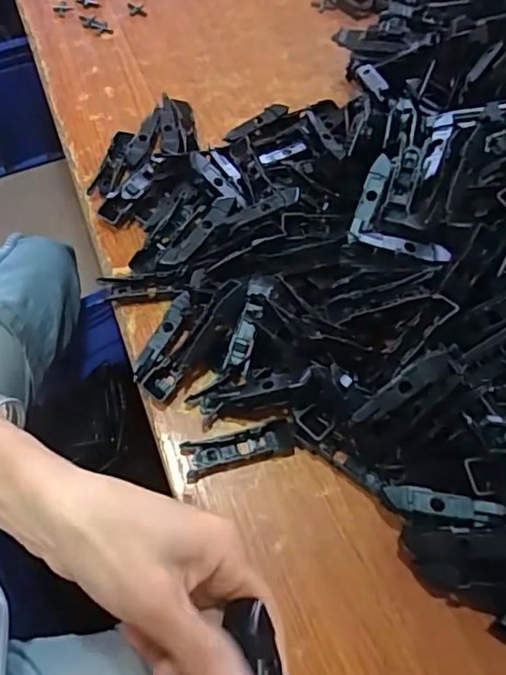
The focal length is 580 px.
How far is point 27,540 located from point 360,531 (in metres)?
0.192

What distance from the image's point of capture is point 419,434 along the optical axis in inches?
13.84

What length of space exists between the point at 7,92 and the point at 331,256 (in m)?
0.837

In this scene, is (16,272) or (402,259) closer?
(402,259)

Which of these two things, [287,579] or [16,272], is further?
[16,272]

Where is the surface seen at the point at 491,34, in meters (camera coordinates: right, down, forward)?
(0.170, -0.224, 0.416)

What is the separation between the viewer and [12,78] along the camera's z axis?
918mm

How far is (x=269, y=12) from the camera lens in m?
0.538

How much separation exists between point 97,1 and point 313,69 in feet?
0.750

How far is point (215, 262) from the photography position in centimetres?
40.0

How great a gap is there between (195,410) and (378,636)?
156 millimetres

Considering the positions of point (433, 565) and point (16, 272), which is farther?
point (16, 272)

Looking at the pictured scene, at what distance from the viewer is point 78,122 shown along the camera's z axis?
46.1 cm

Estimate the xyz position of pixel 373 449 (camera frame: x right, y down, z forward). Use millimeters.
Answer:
(66, 61, 363)

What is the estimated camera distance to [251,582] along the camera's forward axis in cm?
26.3

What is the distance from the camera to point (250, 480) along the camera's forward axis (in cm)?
37.0

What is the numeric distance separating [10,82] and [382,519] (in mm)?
938

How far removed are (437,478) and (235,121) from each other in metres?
0.316

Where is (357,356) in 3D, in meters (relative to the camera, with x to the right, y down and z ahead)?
(0.061, 0.007, 0.373)

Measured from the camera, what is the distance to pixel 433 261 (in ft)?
1.226

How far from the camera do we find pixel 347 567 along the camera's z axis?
35.6 cm
